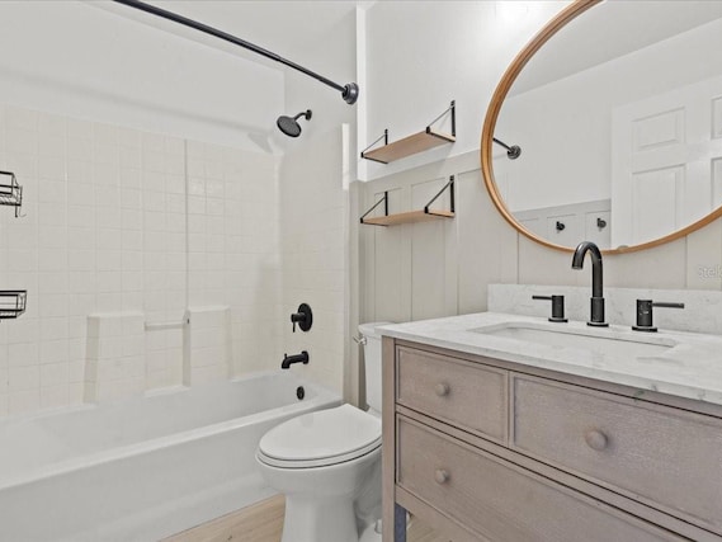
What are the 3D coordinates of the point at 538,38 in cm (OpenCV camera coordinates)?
(60, -79, 133)

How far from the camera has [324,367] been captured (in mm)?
2188

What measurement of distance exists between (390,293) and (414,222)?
0.38m

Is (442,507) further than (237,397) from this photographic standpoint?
No

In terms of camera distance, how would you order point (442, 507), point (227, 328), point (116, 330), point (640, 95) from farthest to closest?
point (227, 328) > point (116, 330) > point (640, 95) > point (442, 507)

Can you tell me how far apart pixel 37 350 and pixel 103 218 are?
0.72 metres

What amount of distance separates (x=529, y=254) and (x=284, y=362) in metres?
1.34

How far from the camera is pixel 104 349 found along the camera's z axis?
1991 millimetres

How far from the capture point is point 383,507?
1087 mm

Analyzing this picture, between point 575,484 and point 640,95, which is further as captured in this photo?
point 640,95

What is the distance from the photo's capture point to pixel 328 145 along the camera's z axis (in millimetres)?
2221

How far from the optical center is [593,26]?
4.00 feet

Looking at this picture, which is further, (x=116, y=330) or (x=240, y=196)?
(x=240, y=196)

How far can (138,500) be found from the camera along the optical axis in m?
1.46

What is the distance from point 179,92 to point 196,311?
1.33m

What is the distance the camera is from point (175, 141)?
90.1 inches

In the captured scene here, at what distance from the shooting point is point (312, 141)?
7.76 ft

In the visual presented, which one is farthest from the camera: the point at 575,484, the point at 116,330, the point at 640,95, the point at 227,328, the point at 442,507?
the point at 227,328

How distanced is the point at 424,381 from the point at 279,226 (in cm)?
192

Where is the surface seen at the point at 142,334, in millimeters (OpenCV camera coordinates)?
(-1200, 348, 2115)

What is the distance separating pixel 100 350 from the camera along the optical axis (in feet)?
6.51

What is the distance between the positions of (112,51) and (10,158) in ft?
2.62

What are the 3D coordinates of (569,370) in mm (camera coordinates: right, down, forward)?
(370, 176, 699)
